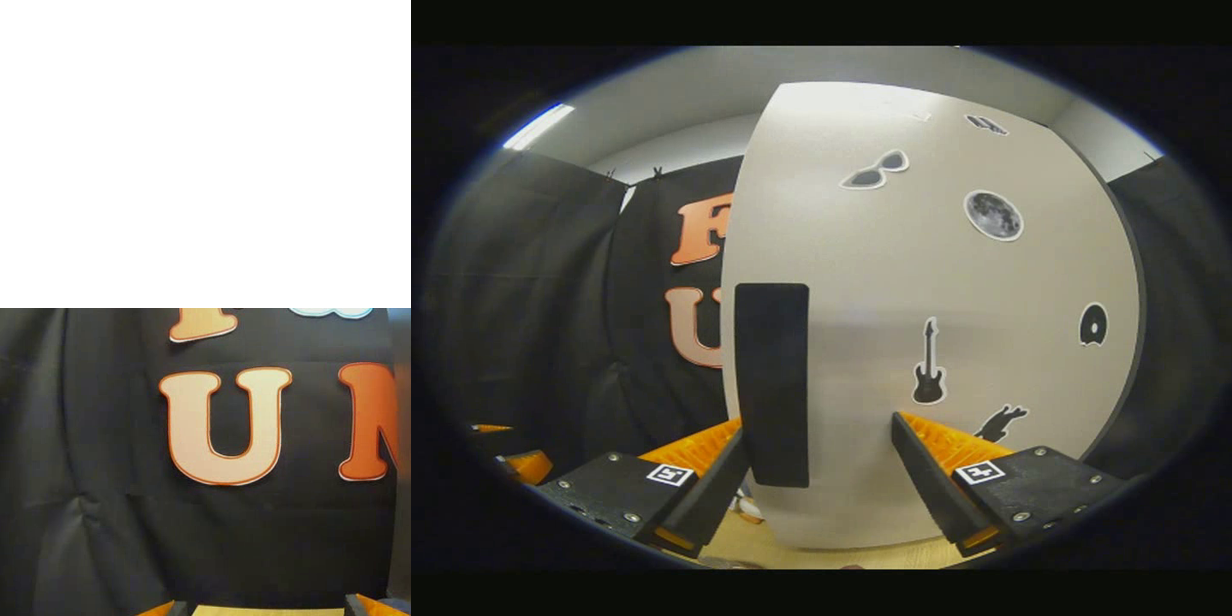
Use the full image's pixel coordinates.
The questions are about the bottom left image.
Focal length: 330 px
> Camera distance of the spot at <229, 558>?
801 millimeters
> Camera distance of the spot at <235, 498>?
783 millimeters
> Camera distance of the spot at <367, 522>?
693 millimeters
> Camera distance of the spot at <332, 503>?
715 millimeters
> Camera distance of the spot at <172, 558>?
849 millimeters
> Camera distance of the spot at <41, 527>?
694 millimeters
> In three-dimensional space, how far apart are the spot at <367, 522> and the spot at <332, 503>?
102 millimeters
